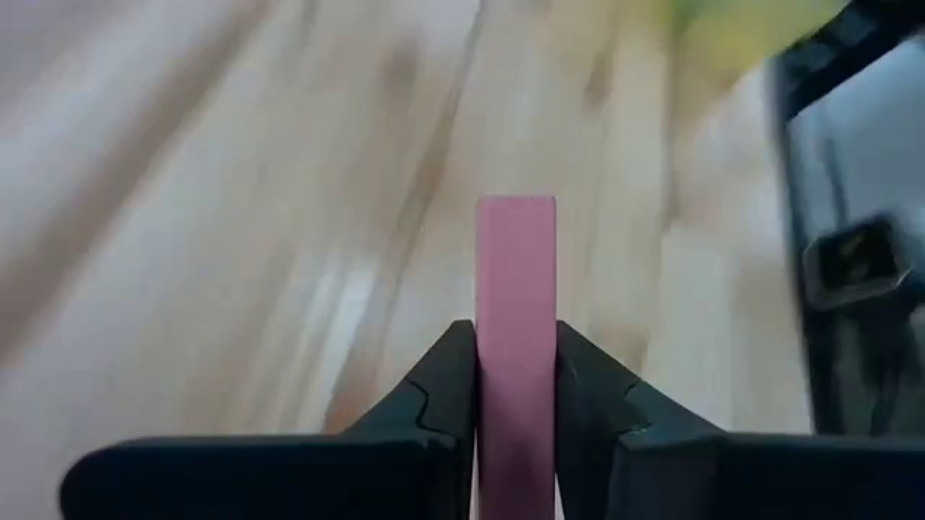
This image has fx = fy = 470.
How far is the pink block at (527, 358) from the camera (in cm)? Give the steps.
Real size ≈ 1.4 cm
Opposite edges: (479, 358), (554, 358)
Apparent size = 554 - 479 = 75 px
Depth = focal length · real size / apparent size = 470 · 1.4 / 75 = 8.8 cm
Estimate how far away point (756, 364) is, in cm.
23.5
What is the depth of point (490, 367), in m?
0.086
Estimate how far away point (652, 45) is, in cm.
31.5
